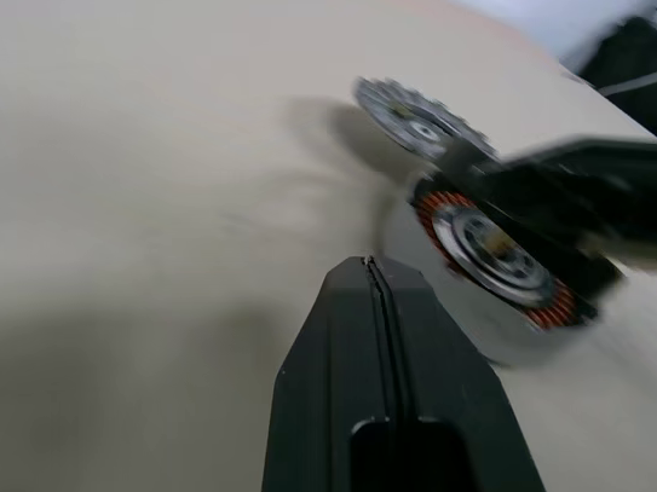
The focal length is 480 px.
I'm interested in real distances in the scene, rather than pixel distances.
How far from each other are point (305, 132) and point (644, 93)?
841mm

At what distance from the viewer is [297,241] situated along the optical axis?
178 millimetres

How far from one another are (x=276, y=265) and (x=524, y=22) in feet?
2.717

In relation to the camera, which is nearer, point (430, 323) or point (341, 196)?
point (430, 323)

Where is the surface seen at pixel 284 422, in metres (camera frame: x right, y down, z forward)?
(-0.005, 0.022, 0.060)

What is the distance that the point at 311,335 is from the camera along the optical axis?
7.2 cm

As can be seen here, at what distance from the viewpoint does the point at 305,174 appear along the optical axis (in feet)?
0.697

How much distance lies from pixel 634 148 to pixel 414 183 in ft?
0.289

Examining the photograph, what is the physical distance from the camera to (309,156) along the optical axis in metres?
0.224

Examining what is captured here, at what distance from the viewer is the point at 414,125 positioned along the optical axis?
241mm

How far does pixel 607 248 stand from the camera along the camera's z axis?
0.123 metres

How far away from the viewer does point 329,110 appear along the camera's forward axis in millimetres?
265

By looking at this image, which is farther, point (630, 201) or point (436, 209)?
point (436, 209)

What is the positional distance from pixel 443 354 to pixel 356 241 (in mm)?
131

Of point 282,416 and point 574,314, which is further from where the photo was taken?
point 574,314

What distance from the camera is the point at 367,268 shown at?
0.090 meters

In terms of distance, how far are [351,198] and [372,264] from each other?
0.125 metres

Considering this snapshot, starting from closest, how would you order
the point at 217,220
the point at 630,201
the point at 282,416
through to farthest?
the point at 282,416 < the point at 630,201 < the point at 217,220

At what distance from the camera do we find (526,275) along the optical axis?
0.175m

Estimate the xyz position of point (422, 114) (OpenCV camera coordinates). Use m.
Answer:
(0.051, -0.071, 0.256)

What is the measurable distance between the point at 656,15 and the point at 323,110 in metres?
0.918

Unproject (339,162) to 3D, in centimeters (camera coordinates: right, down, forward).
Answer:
(0.5, -4.1, 23.1)

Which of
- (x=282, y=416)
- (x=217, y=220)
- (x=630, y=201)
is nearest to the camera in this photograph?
(x=282, y=416)
